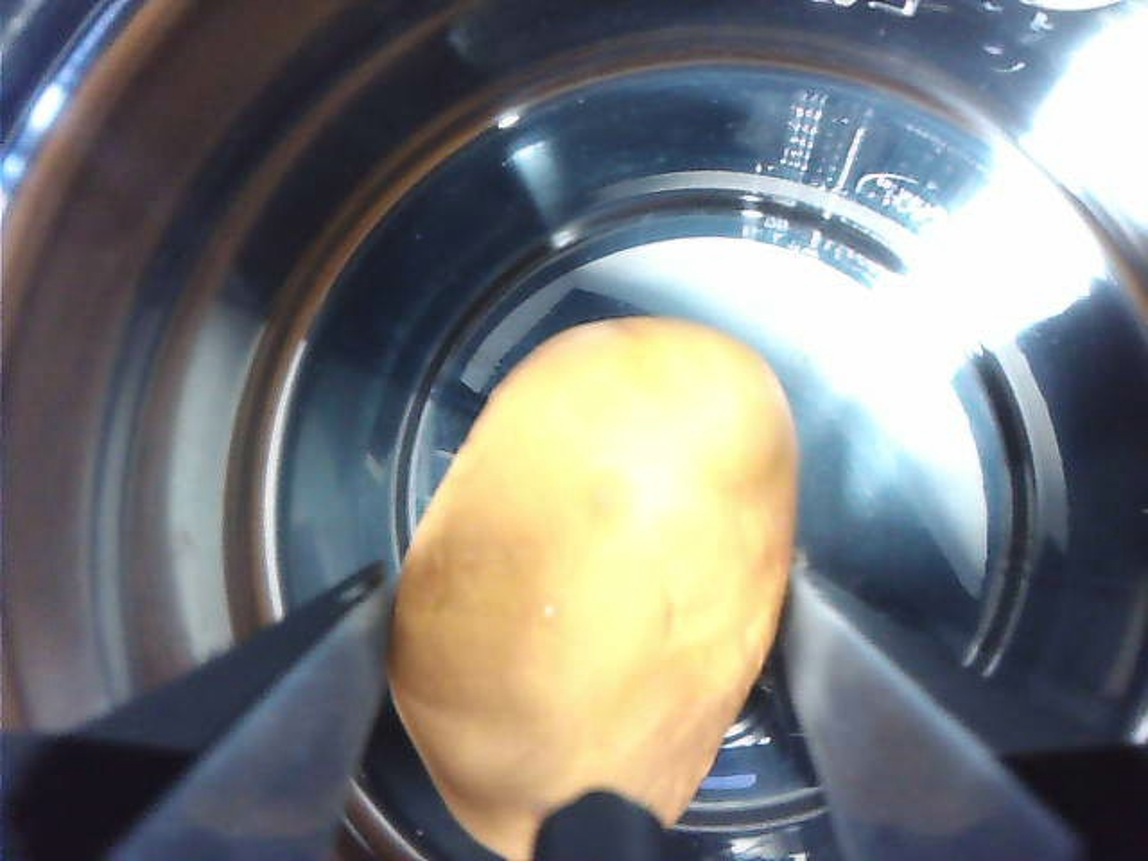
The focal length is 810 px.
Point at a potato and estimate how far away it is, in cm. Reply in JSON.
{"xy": [592, 587], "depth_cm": 11.1}
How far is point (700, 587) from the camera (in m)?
0.114
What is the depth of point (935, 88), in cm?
14.8
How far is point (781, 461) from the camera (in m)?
0.126
